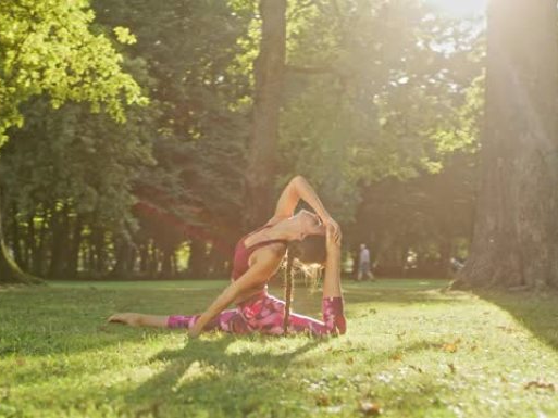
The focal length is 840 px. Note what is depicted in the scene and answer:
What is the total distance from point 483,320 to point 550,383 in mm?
5937

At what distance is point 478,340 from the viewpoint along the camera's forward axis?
9.15 meters

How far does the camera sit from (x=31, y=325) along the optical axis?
10315mm

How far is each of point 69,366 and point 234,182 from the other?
41.2 meters

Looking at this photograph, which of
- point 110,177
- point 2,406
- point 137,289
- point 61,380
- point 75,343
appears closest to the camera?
point 2,406

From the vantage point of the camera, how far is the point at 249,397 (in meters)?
5.34

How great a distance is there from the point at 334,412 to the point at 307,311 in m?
8.99

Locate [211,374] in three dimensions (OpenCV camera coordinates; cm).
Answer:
(-50, 123, 625)

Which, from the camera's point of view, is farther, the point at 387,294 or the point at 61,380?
the point at 387,294

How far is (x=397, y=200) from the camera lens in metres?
60.5

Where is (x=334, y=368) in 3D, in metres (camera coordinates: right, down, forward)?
(0.44, 1.28, 6.69)

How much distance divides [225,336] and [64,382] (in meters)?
3.34

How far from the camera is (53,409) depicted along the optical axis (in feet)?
16.2

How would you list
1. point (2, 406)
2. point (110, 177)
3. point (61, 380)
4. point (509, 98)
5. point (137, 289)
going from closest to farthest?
1. point (2, 406)
2. point (61, 380)
3. point (509, 98)
4. point (137, 289)
5. point (110, 177)

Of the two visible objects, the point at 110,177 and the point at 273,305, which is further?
the point at 110,177

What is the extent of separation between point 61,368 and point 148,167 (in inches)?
1542

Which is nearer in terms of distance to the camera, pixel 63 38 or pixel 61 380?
pixel 61 380

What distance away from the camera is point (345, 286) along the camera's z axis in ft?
106

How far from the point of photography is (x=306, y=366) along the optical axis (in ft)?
22.4

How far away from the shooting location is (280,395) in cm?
546

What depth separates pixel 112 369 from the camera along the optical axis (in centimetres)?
643

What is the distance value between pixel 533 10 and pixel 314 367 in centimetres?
1567

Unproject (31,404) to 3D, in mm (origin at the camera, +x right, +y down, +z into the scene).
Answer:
(-1499, 1184, 5083)
